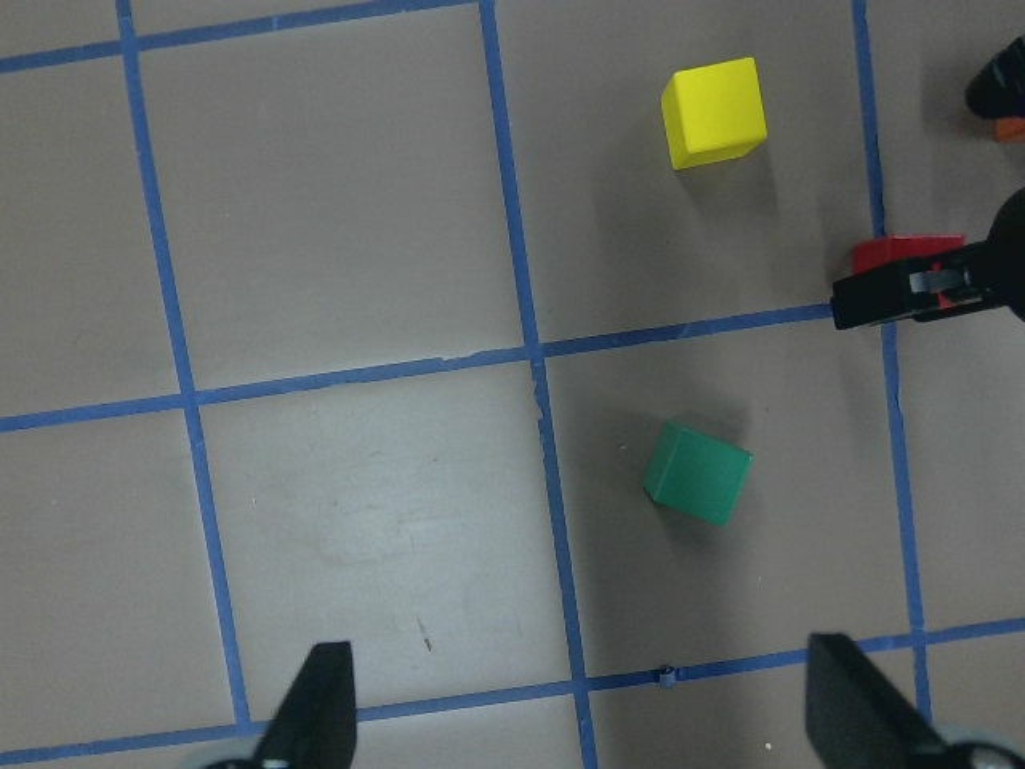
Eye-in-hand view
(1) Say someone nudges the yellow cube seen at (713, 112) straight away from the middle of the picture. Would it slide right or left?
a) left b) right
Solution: b
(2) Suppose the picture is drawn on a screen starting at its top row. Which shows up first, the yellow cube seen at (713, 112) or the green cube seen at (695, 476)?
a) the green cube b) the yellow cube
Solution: b
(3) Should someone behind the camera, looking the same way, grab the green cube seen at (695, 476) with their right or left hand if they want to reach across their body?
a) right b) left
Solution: b
